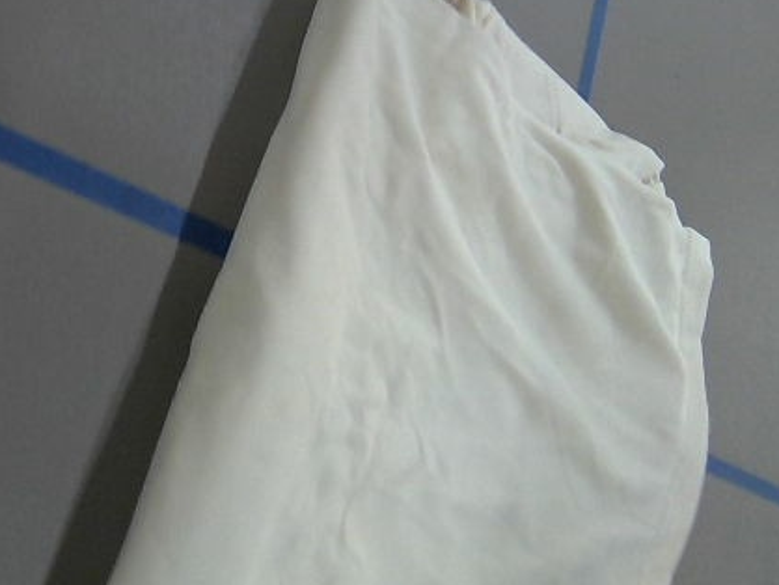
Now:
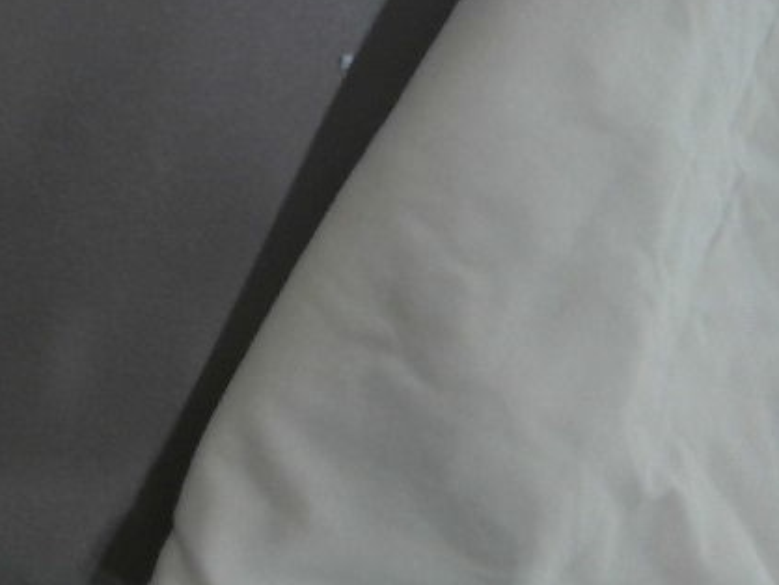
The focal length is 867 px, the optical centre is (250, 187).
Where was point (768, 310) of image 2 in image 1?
out of view
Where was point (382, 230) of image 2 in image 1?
out of view
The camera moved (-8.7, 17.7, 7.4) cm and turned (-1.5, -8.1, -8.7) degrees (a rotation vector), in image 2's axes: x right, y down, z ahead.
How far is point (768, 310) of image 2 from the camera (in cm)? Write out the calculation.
Same point in image 1: out of view, so can't triangulate
Estimated depth ≈ 21.1 cm
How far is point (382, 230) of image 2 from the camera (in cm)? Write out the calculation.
Same point in image 1: out of view, so can't triangulate
Estimated depth ≈ 15.3 cm
